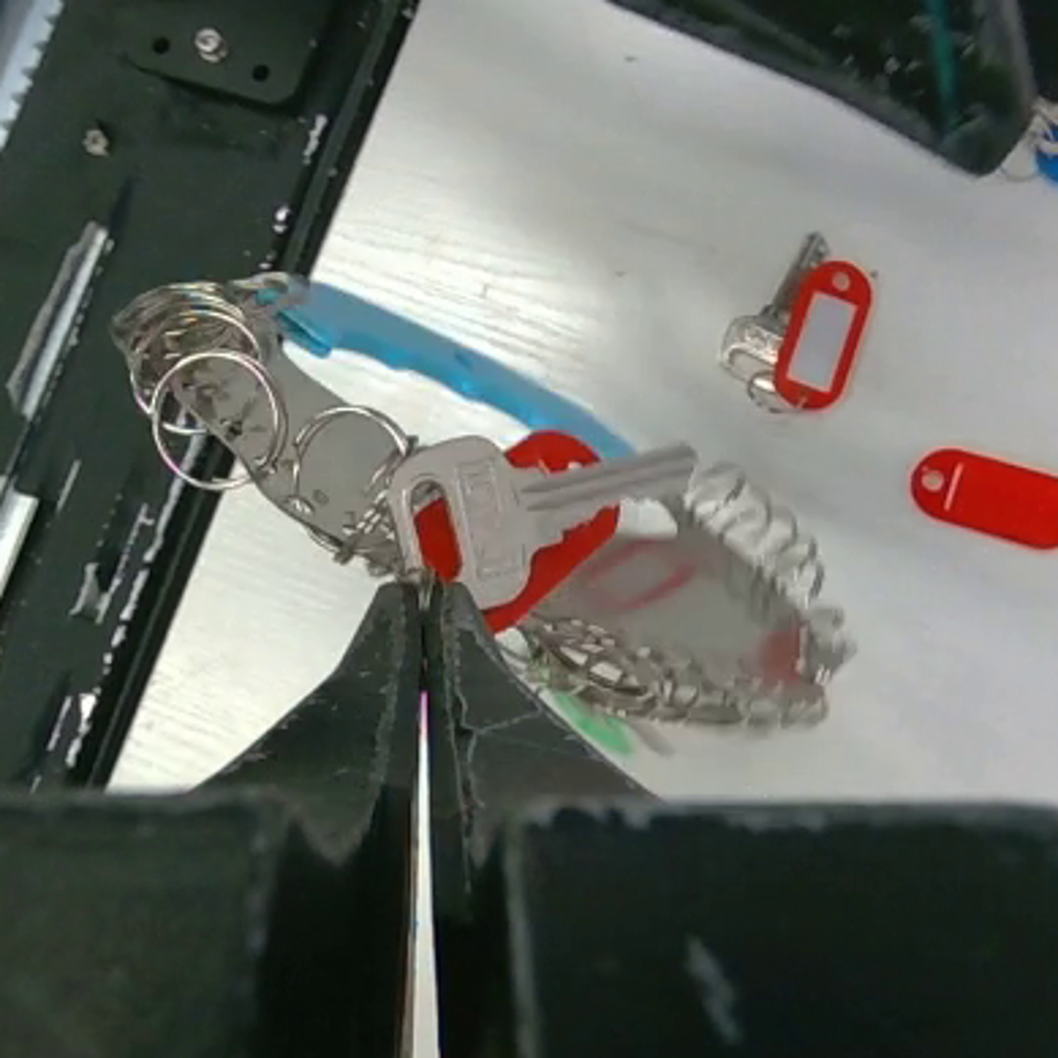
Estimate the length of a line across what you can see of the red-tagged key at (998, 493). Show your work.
Actual size ≈ 2.2 cm
Opposite edges: (988, 535), (1007, 464)
Size in the image = √((1007 − 988)² + (535 − 464)²) = 73 px
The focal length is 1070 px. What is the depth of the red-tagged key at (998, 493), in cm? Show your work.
Depth = focal length × actual size / size in the image = 1070 × 2.2 / 73 = 32.2 cm
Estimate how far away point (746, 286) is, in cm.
33.8
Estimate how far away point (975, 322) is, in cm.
32.5
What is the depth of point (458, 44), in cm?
36.7
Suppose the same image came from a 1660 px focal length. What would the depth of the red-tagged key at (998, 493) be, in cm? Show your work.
Depth = focal length × actual size / size in the image = 1660 × 2.2 / 73 = 50.0 cm
